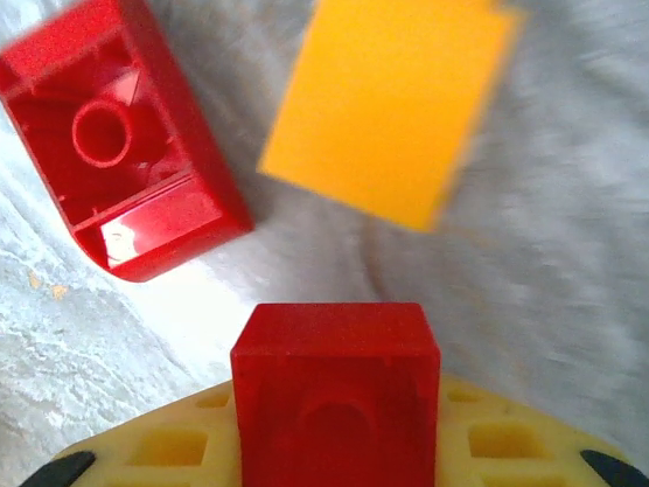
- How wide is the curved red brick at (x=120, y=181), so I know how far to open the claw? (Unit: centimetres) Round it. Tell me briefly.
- Approximately 4 centimeters.
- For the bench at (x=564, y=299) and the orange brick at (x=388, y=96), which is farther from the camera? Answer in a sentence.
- The bench sits farther back.
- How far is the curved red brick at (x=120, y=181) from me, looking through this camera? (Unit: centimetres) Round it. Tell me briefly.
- Looks like 10 centimeters.
